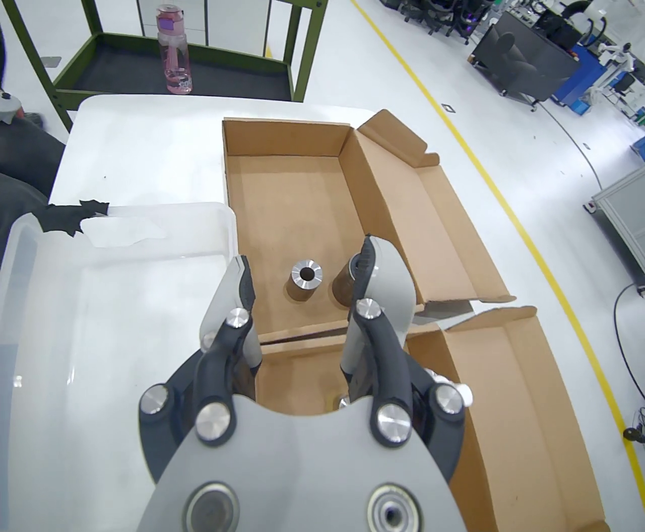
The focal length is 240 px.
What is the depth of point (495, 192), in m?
1.67
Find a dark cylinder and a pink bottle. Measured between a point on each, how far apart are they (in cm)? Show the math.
Dark cylinder: pixel (344, 288), depth ≈ 30.0 cm
Pink bottle: pixel (174, 51), depth ≈ 62.8 cm
Offset across the image ≈ 74.2 cm
Depth offset = 62.8 - 30.0 = 32.8 cm
Distance = sqrt(offset across the image^2 + depth offset^2) = sqrt(74.2^2 + 32.8^2) = 81.1 cm
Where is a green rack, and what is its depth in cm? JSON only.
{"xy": [150, 81], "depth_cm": 71.4}
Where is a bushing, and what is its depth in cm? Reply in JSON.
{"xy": [305, 277], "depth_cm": 30.4}
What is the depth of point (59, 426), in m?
0.22
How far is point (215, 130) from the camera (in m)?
0.43
